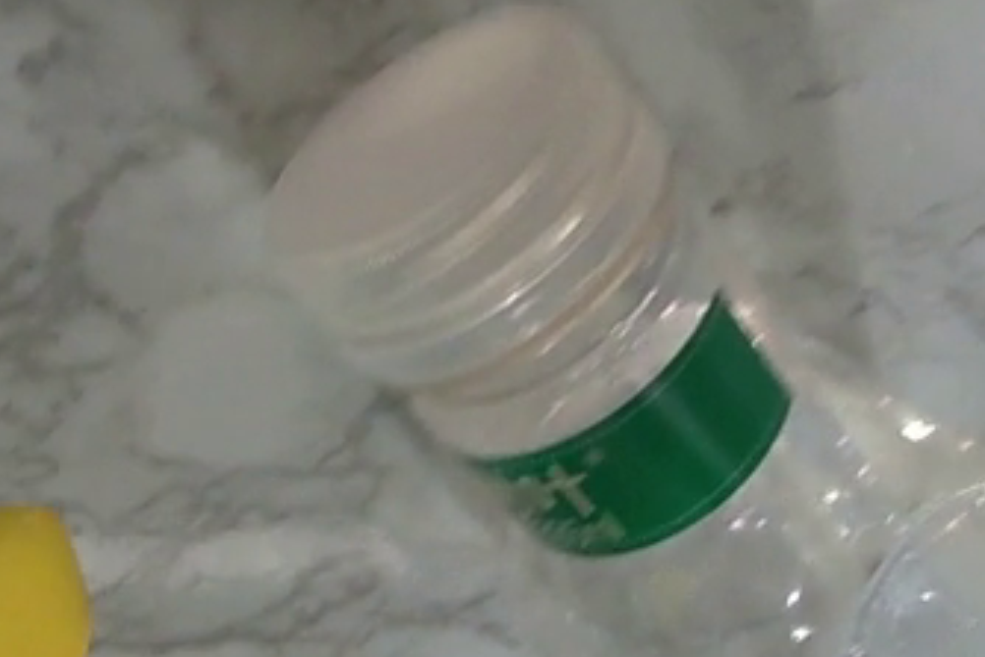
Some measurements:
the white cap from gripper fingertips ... 0.04 metres.
